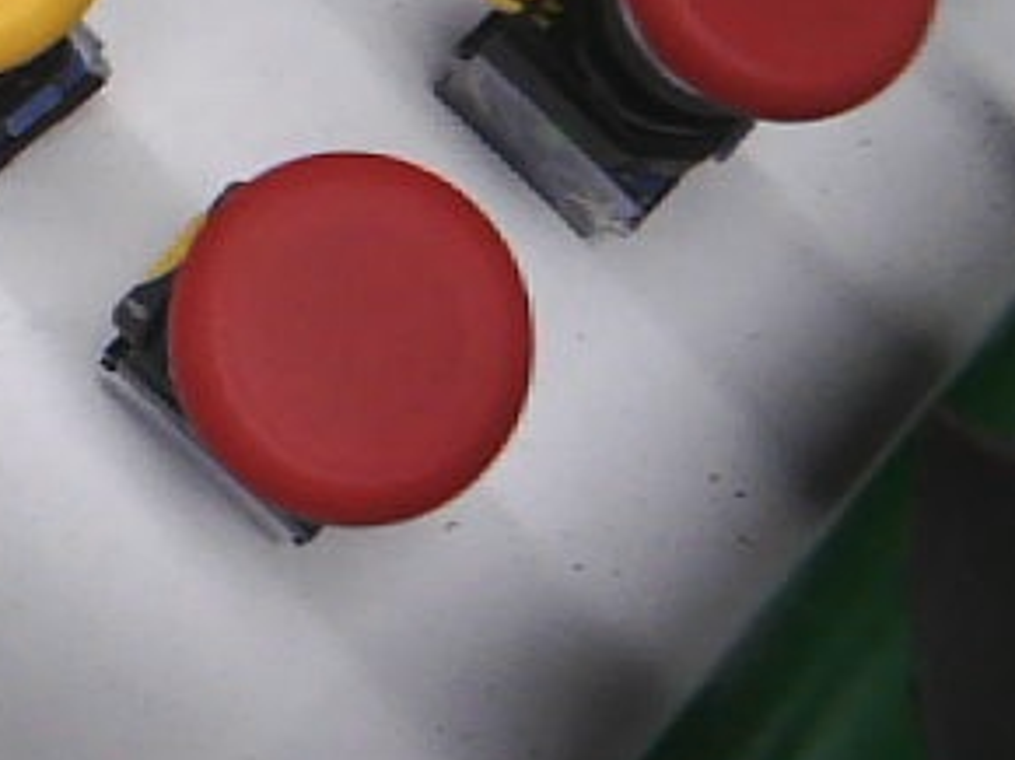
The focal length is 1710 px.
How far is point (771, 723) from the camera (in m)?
0.180
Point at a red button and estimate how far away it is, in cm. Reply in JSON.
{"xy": [348, 299], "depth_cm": 17.5}
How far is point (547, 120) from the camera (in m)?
0.238
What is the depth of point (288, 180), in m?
0.177
